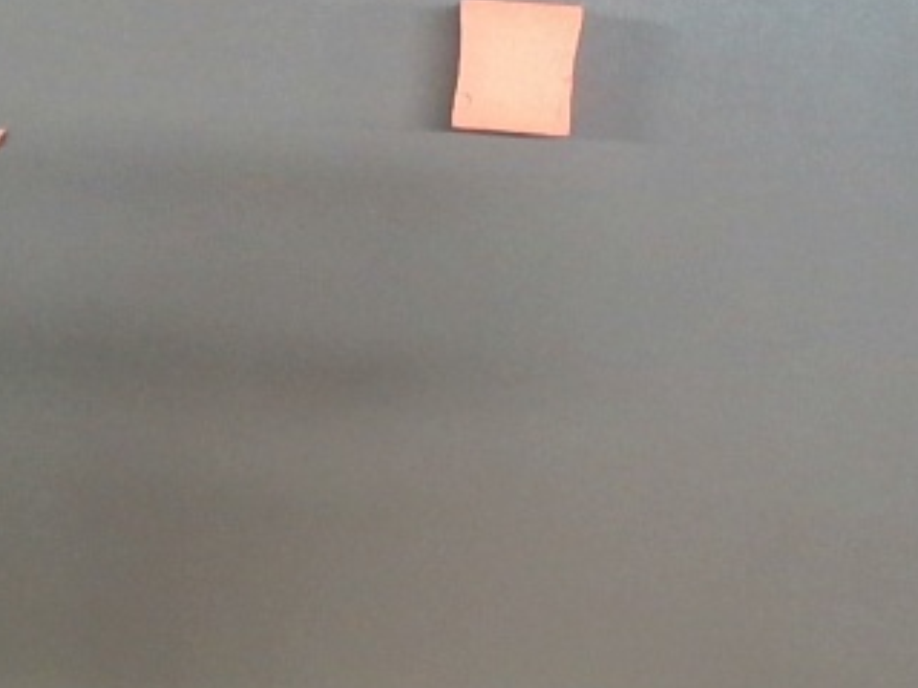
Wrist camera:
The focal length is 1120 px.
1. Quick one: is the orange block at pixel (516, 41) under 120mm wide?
yes
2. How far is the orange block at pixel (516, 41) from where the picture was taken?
545mm
